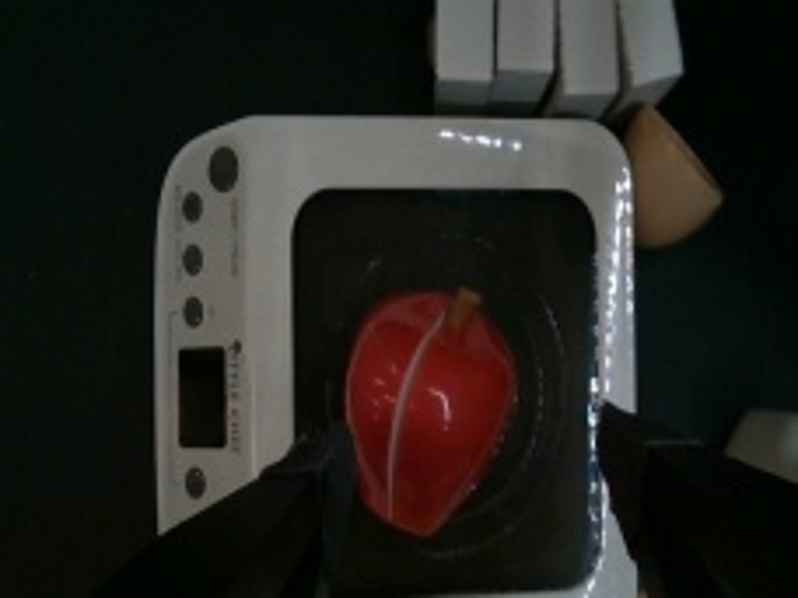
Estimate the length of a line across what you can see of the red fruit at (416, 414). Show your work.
Actual size: about 5.3 cm
Endpoints: (348, 414), (512, 414)
Size in pixels = 512 - 348 = 164 px
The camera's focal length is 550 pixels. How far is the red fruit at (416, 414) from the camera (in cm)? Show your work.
Depth = focal length * actual size / size in pixels = 550 * 5.3 / 164 = 17.8 cm
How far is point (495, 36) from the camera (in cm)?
20.3
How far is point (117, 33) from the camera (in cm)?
22.5
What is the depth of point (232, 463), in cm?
19.2
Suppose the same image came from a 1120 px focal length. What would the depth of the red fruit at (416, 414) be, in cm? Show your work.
Depth = focal length * actual size / size in pixels = 1120 * 5.3 / 164 = 36.2 cm
